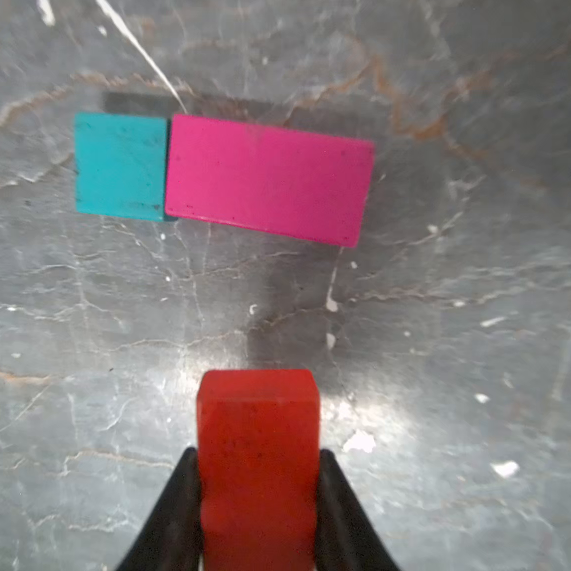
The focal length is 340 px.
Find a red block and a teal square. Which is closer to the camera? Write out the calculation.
Red block: at (257, 454), depth ≈ 7.6 cm
Teal square: at (119, 164), depth ≈ 10.7 cm
Depths: 7.6 < 10.7
Closer to the camera: red block
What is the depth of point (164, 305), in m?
0.128
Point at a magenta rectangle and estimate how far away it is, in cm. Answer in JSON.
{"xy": [266, 178], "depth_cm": 10.1}
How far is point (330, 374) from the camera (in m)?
0.125
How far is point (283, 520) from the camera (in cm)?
7.8
